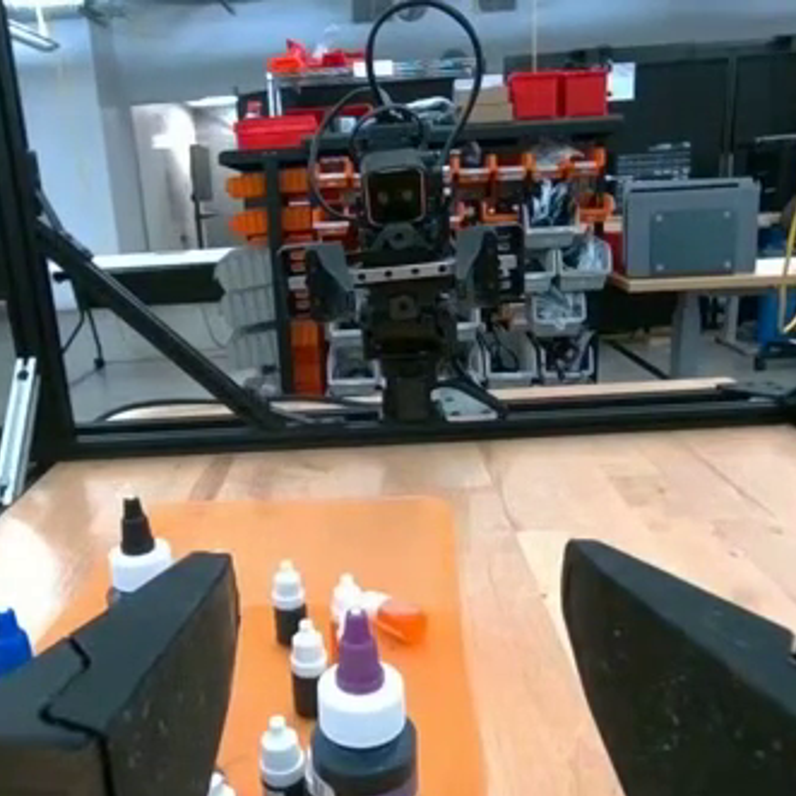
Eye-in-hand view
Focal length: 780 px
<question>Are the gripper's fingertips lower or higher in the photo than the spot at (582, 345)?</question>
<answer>Lower</answer>
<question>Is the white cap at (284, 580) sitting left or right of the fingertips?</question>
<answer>Left</answer>
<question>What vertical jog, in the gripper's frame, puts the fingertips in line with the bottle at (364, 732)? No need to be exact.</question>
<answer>11 cm down</answer>
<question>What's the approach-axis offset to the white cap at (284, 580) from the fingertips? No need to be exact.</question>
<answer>28 cm</answer>
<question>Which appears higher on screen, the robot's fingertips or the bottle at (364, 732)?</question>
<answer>The robot's fingertips</answer>
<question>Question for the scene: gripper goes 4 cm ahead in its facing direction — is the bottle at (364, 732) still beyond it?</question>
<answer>Yes</answer>
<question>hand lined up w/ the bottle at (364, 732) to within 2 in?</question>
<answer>No</answer>
